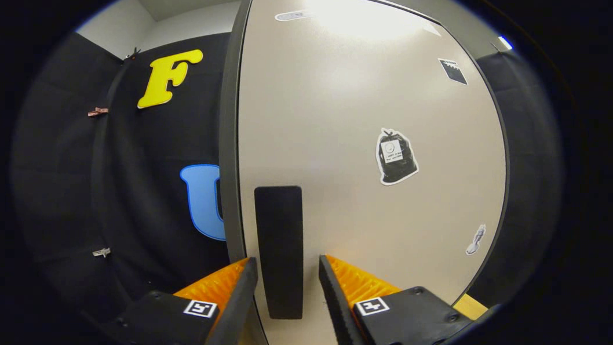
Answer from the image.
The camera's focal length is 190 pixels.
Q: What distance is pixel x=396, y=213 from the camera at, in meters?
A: Looks like 0.155 meters.
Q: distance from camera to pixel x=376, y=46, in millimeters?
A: Close to 162 millimeters.
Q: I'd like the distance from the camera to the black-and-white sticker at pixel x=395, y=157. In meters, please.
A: Roughly 0.156 meters.
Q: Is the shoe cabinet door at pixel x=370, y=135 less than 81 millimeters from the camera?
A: no
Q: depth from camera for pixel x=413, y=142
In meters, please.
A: It's 0.159 meters away.
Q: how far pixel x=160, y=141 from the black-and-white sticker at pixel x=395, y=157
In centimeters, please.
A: I'd say 71.1 centimeters.
